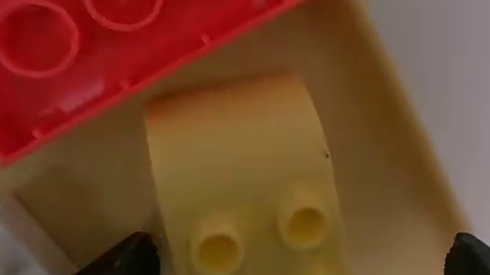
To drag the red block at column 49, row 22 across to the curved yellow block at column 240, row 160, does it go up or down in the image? down
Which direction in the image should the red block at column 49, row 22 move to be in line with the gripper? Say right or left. right
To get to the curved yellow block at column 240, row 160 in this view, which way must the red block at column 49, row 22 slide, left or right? right
